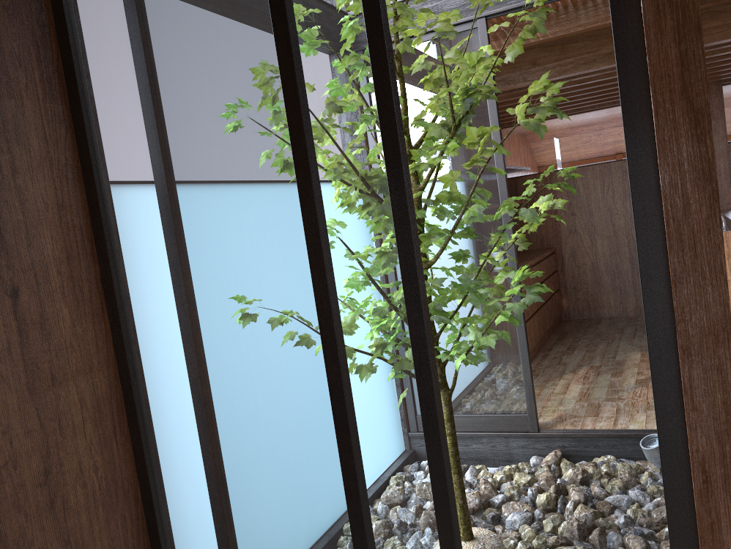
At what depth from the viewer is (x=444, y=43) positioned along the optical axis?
140 inches

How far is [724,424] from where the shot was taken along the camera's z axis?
4.21 feet

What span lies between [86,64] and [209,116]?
46 cm

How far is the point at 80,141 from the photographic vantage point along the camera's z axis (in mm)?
1934

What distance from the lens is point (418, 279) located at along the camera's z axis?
1590mm

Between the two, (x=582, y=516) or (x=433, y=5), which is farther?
(x=433, y=5)

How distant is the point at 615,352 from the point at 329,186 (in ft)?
13.4

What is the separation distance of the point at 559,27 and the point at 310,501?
3.49m

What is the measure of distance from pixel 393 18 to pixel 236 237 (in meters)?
1.33

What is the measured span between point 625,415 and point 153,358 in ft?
9.10

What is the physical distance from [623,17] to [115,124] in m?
1.38

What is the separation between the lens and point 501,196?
3504mm

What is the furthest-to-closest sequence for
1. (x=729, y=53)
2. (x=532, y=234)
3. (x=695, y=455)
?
(x=532, y=234)
(x=729, y=53)
(x=695, y=455)

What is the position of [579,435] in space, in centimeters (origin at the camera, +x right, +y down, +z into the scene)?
(116, 87, 349)

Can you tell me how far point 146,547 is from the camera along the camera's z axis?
2025 mm

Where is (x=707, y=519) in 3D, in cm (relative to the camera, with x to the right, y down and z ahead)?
(70, 50, 132)

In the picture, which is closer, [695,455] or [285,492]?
[695,455]

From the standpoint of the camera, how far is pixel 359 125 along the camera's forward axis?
1.62 metres

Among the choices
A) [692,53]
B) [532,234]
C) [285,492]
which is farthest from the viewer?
[532,234]

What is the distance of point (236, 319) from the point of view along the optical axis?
5.91 ft

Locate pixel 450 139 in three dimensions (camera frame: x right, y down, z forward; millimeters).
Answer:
(322, -509, 2448)

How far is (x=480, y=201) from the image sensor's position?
87.1 inches

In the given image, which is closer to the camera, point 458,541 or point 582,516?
point 458,541
